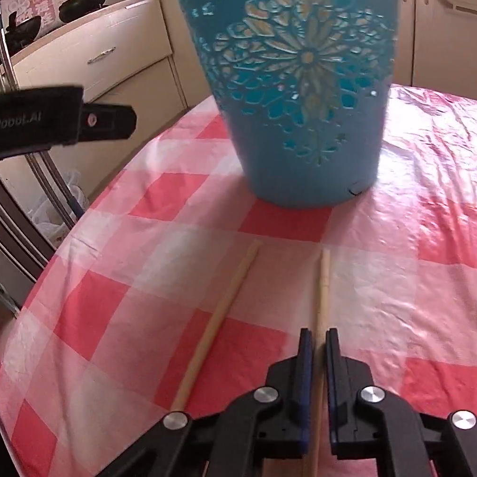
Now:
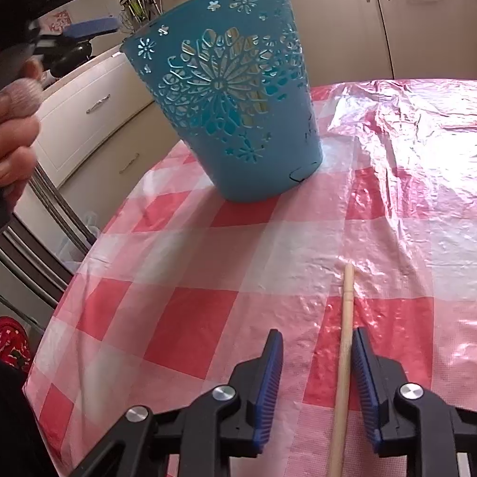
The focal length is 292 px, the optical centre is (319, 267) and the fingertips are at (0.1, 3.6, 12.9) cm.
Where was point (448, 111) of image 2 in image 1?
out of view
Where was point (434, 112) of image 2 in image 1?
out of view
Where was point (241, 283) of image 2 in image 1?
[290, 321]
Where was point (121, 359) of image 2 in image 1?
[118, 395]
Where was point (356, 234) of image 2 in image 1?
[431, 281]
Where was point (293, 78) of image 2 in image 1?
[388, 75]
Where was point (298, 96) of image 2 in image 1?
[384, 97]
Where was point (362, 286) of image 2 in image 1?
[441, 348]
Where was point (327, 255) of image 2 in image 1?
[400, 302]
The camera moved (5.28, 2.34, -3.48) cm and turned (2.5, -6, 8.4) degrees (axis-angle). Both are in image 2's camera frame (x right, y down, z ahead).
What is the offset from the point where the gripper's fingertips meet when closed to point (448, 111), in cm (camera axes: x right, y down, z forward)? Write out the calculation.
Same point in image 1: out of view, so can't triangulate
Depth by eye ~ 24.4 cm
Right of the camera ~ 13.1 cm
Down from the camera ~ -15.8 cm
Offset = (right, down, depth) - fingertips = (13.1, -15.8, 24.4) - (0.1, 3.6, 12.9) = (13.0, -19.4, 11.5) cm
Between the fingers? no
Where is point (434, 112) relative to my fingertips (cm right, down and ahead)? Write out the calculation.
Same point in image 1: out of view, so can't triangulate
Depth by eye ~ 24.7 cm
Right of the camera ~ 11.6 cm
Down from the camera ~ -15.7 cm
Offset = (right, down, depth) - fingertips = (11.6, -15.7, 24.7) - (0.1, 3.6, 12.9) = (11.5, -19.3, 11.8) cm
Between the fingers? no
